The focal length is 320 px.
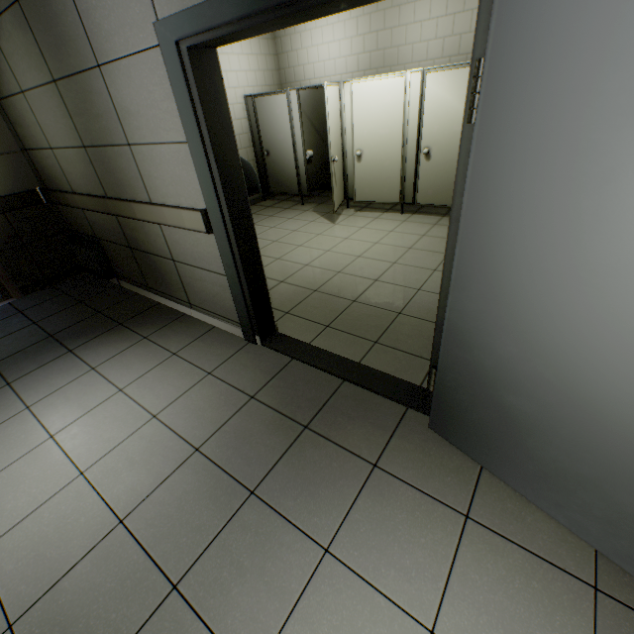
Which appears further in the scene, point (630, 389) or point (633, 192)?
point (630, 389)

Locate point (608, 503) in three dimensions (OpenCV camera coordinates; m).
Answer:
(1.15, 0.74, 1.25)

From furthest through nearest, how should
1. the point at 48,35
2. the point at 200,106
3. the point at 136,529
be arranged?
the point at 48,35 > the point at 200,106 > the point at 136,529

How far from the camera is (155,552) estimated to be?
157 cm

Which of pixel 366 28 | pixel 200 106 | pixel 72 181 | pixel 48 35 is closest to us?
pixel 200 106

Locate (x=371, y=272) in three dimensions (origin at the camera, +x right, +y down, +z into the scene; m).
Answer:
(0.66, -0.53, 3.79)

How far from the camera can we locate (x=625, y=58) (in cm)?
75

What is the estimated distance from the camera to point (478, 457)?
1717 millimetres

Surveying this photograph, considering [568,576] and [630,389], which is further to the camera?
[568,576]

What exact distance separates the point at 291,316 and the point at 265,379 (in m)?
0.87

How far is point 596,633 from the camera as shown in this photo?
47.2 inches

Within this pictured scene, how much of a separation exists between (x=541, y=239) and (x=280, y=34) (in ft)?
24.9

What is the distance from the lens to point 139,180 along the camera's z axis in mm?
2664

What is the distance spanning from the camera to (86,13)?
2.02 meters

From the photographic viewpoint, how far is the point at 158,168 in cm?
242

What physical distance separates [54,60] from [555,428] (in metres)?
4.08

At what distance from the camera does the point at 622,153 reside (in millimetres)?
819

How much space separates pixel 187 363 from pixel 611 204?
2.79 meters

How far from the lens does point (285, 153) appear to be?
619 cm

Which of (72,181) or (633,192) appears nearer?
(633,192)

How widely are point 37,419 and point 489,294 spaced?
3128mm

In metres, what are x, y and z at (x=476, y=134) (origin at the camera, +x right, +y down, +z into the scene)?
(0.54, -0.61, 1.07)

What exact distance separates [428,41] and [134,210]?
5.27m
